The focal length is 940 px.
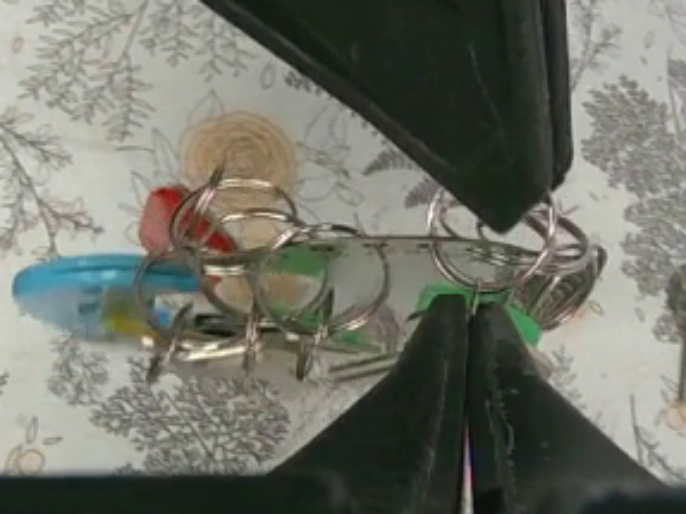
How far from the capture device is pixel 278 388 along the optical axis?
31.7 centimetres

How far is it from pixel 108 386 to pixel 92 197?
0.062 metres

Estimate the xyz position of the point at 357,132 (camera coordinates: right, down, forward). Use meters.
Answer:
(0.006, -0.046, 0.346)

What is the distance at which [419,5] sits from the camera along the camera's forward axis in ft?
0.421

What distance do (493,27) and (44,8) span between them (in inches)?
9.70

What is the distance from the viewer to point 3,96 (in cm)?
32.2

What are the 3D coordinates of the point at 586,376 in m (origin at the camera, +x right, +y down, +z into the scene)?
(0.091, 0.045, 0.343)

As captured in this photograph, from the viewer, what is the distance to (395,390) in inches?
4.15

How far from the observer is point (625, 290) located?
1.163 feet

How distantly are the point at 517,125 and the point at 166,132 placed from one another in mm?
219

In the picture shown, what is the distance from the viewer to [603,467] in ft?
0.269

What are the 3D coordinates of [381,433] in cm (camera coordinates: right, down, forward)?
(0.4, 1.7, 9.2)

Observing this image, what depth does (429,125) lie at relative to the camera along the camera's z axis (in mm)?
136

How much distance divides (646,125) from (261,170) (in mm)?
161

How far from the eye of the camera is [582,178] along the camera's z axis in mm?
363

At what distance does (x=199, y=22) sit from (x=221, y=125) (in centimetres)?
4.0

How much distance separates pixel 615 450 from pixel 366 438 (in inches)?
0.93

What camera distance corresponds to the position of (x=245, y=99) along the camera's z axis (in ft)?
1.115
